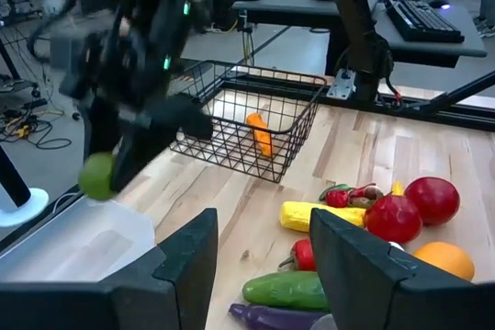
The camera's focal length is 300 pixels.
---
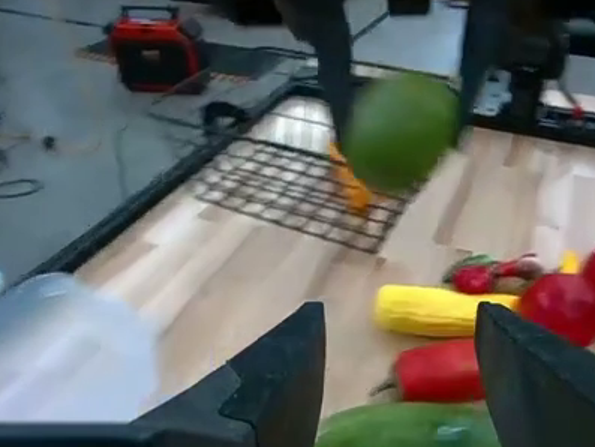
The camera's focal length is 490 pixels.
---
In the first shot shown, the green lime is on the left.
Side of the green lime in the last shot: right.
